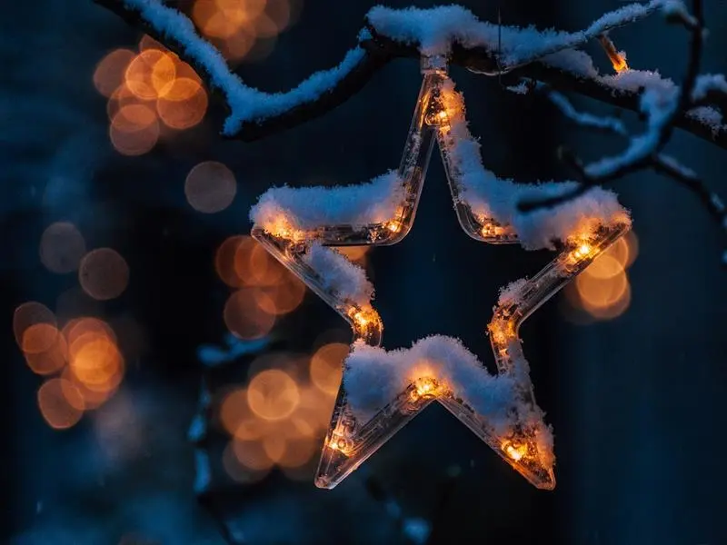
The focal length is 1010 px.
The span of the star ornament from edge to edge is 19.5 cm.
